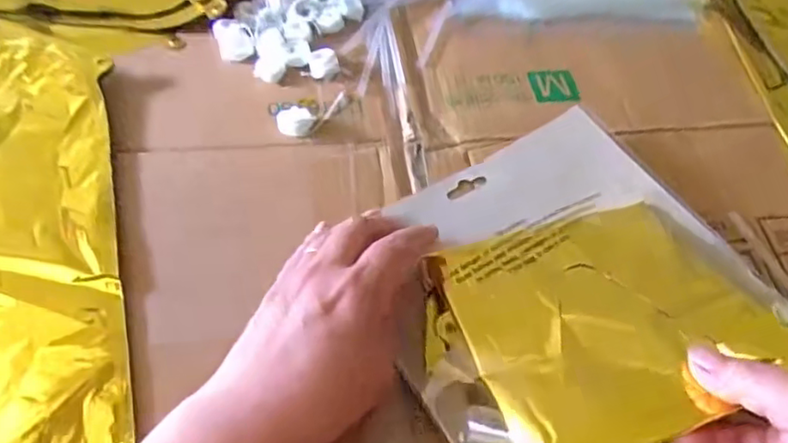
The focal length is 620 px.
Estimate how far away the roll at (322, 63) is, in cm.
44.7
